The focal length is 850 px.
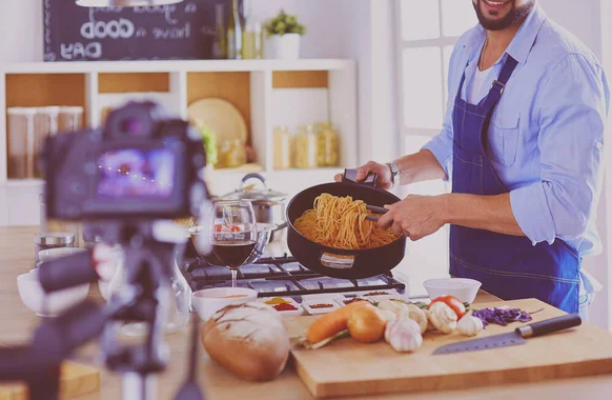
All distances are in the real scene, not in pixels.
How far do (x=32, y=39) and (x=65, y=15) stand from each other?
230 millimetres

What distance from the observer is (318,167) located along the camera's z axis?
193 inches

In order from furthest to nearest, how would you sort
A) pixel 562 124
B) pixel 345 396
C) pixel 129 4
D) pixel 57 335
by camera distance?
1. pixel 129 4
2. pixel 562 124
3. pixel 345 396
4. pixel 57 335

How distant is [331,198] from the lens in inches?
85.0

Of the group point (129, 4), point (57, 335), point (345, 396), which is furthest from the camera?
point (129, 4)

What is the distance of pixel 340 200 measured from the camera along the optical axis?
2.15 metres

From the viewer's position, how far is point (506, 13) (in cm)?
223

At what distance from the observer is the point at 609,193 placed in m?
2.67

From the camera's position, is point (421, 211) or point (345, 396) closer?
point (345, 396)

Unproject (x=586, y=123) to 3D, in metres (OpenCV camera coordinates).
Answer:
(0.65, -0.18, 1.96)

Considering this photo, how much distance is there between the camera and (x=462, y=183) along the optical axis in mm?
2413

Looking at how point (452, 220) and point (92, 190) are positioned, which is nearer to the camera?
point (92, 190)

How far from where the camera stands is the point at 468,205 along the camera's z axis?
2.07 meters

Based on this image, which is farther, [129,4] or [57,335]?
[129,4]

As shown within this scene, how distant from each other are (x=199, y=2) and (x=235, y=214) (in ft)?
10.4

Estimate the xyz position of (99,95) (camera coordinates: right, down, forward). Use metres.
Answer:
(-1.16, -0.59, 4.79)

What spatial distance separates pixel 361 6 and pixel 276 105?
0.77 metres

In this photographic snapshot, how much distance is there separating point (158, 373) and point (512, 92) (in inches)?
64.5

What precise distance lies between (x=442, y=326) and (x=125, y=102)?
88cm

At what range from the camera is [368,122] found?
15.3 ft

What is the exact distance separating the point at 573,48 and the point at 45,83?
11.2 feet

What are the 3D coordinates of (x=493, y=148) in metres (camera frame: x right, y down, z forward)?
(0.50, -0.14, 2.29)

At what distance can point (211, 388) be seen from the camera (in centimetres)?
128
